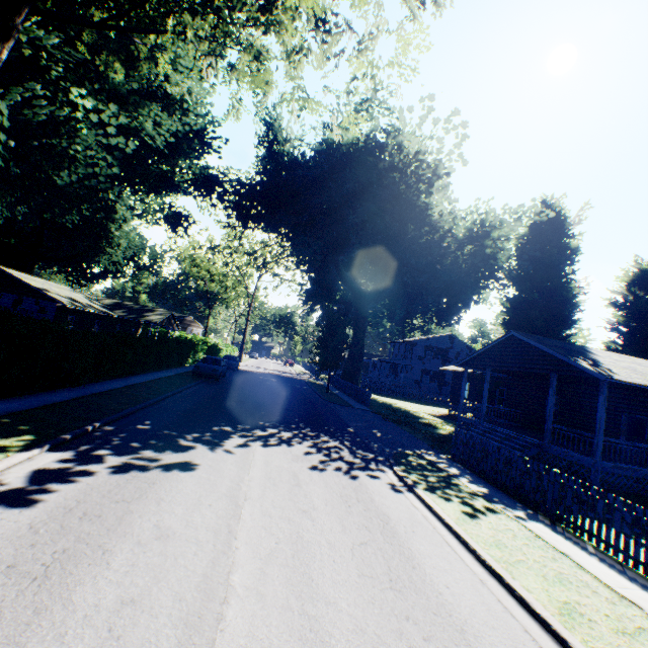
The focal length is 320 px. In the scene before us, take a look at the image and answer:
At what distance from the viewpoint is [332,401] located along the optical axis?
24422mm

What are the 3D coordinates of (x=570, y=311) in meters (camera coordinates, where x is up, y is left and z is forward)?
(1.01, -19.71, 25.91)

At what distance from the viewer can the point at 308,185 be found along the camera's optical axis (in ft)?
109

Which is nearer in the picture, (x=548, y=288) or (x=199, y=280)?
(x=548, y=288)

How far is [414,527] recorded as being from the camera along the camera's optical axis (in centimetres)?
676

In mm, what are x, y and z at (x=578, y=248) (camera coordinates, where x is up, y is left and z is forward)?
(6228, -21024, 26750)

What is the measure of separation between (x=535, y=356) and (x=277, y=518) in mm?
16813

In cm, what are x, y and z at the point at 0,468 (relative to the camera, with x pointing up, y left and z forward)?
(-260, 583, 584)

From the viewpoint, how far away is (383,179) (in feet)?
87.8

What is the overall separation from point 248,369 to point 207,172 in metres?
23.8

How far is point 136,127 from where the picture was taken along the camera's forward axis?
1973 cm

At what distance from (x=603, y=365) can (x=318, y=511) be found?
15887 mm

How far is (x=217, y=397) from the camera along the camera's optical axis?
17.5 metres

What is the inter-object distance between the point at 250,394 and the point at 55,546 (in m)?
16.7

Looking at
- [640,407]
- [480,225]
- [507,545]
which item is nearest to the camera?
[507,545]

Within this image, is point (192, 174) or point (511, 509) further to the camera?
point (192, 174)

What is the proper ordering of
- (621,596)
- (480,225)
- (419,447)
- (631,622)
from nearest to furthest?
(631,622)
(621,596)
(419,447)
(480,225)

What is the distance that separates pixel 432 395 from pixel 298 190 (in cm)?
3043

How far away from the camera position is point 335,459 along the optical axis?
34.0 ft

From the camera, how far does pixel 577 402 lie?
19.9 metres

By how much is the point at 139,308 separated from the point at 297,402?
33.6 metres

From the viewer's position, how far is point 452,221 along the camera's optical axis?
29672 millimetres

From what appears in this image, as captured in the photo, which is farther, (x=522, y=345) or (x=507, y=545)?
(x=522, y=345)
